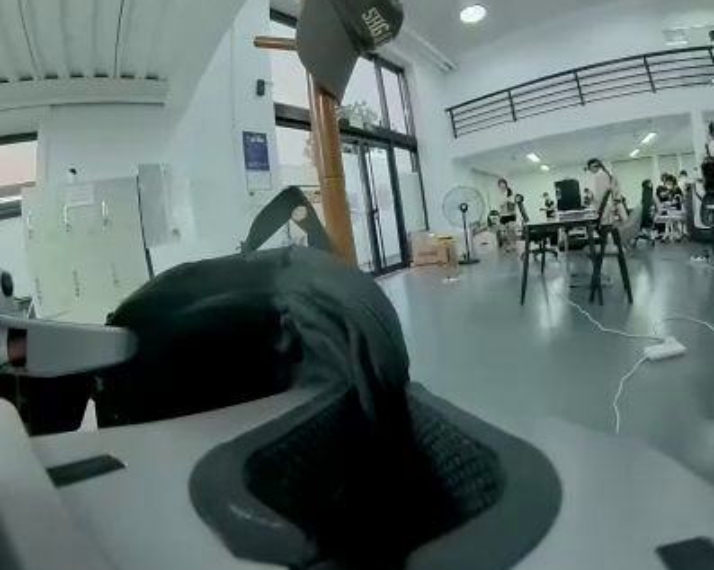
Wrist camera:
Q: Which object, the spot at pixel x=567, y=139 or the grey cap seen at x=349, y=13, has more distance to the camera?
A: The spot at pixel x=567, y=139.
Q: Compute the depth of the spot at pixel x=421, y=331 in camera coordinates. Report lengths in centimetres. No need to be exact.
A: 224 centimetres.
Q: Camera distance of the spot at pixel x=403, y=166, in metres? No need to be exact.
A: 4.93 metres.
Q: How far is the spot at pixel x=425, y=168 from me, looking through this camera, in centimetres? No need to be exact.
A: 514 centimetres.
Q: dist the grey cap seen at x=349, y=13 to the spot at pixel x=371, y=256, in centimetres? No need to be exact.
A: 432 centimetres.
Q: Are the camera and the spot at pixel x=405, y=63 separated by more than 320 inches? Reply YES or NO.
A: NO.
